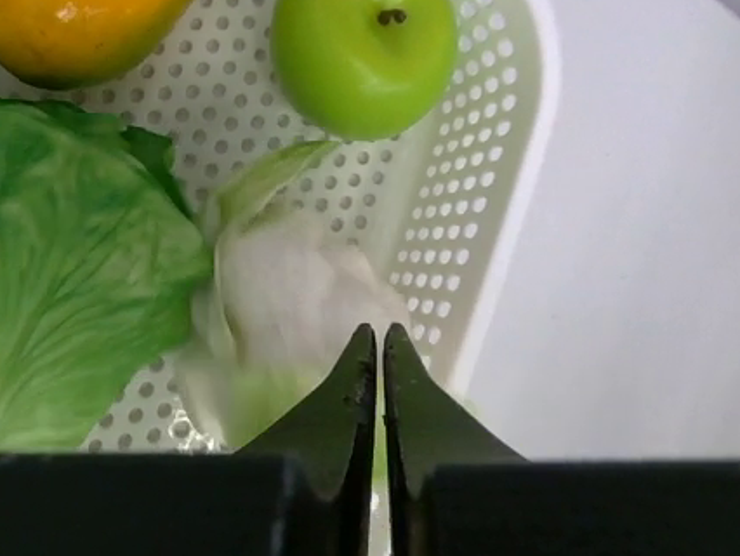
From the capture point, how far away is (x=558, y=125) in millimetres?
363

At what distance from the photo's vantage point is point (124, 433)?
0.298 meters

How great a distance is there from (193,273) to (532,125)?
144 mm

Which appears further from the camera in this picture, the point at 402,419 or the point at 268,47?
the point at 268,47

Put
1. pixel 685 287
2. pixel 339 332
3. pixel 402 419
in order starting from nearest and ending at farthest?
1. pixel 402 419
2. pixel 339 332
3. pixel 685 287

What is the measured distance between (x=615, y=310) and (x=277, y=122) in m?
0.210

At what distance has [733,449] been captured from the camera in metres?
0.399

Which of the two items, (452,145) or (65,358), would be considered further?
(452,145)

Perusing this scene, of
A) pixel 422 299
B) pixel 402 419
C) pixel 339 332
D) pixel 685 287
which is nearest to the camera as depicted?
pixel 402 419

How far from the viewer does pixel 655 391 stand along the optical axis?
38.3 centimetres

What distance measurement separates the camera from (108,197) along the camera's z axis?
0.683 ft

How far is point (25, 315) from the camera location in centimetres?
19.7

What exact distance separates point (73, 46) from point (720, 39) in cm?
36.0

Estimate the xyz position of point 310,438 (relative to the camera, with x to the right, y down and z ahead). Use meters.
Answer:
(-0.007, 0.020, 0.086)

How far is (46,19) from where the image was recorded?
238 mm

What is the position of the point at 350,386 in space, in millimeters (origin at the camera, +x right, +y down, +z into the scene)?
(-3, 17, 107)

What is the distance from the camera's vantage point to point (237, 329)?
0.228 m

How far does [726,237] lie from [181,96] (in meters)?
0.319

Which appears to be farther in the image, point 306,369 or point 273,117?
point 273,117

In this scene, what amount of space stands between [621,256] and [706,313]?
6.8cm

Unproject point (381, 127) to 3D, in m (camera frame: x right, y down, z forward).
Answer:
(0.005, -0.066, 0.293)

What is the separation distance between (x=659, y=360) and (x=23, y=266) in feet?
1.078

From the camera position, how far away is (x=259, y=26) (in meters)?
0.313
